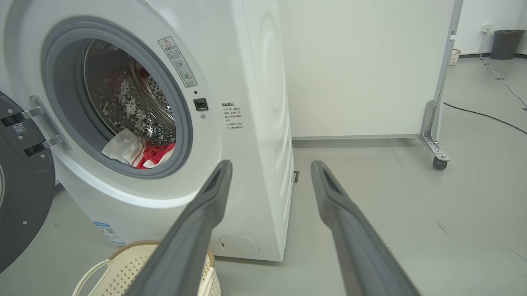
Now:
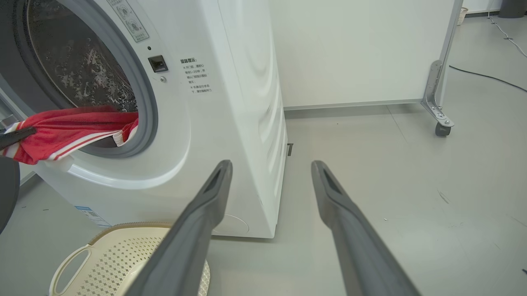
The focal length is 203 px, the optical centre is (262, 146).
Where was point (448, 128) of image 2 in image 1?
[445, 162]
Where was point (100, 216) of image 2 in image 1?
[116, 234]
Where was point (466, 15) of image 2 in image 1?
[459, 56]
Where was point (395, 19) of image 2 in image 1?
[391, 65]
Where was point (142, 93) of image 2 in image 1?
[182, 125]
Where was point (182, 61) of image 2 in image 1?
[223, 104]
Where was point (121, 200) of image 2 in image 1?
[142, 218]
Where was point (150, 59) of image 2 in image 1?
[194, 100]
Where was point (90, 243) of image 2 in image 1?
[110, 258]
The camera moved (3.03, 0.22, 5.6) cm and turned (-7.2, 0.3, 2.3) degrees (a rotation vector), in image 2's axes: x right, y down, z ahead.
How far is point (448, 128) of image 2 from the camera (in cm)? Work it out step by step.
Same point in image 1: (445, 162)
Lens distortion: too large to triangulate
Depth ≈ 66.0 cm
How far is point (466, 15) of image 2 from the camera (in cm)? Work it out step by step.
Same point in image 1: (459, 56)
Lens distortion: too large to triangulate
Depth ≈ 184.0 cm
